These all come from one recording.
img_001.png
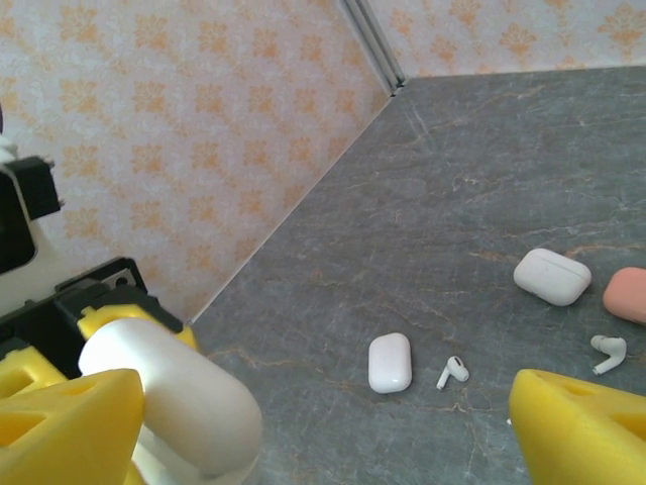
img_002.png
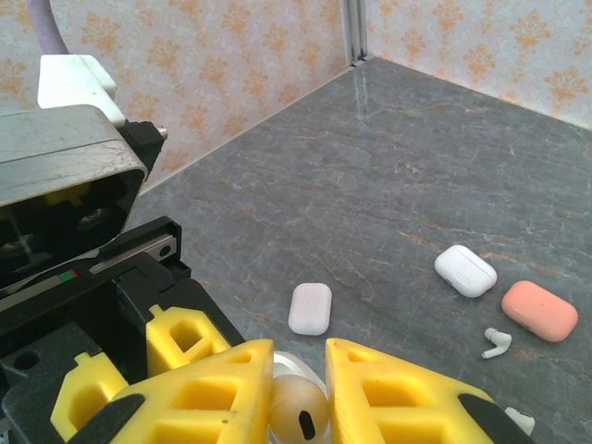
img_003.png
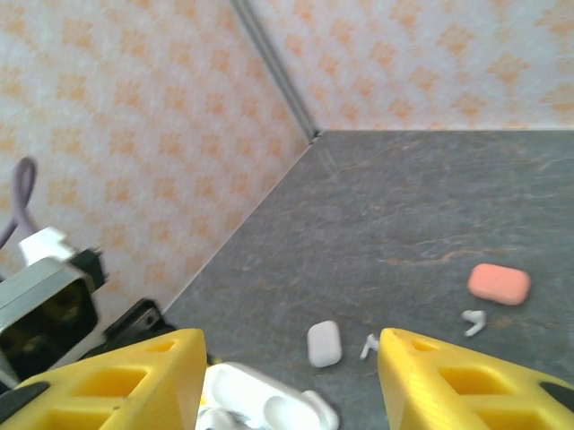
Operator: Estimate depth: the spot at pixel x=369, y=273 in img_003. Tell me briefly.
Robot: Estimated at 52.7 centimeters.
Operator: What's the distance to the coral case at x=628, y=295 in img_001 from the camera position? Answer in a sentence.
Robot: It's roughly 30.8 centimeters from the lens.
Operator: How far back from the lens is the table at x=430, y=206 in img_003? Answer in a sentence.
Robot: The table at x=430, y=206 in img_003 sits about 56.0 centimeters away.
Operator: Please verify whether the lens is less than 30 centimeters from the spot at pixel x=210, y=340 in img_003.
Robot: no
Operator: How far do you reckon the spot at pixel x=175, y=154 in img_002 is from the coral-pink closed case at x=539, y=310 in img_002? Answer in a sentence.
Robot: It comes to 63.4 centimeters.
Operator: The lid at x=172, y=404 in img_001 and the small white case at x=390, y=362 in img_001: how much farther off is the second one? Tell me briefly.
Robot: 29.6 centimeters, approximately.
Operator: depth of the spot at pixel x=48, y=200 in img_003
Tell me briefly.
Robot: About 62.0 centimeters from the camera.
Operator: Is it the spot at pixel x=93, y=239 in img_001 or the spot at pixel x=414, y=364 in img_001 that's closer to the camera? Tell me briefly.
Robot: The spot at pixel x=414, y=364 in img_001.
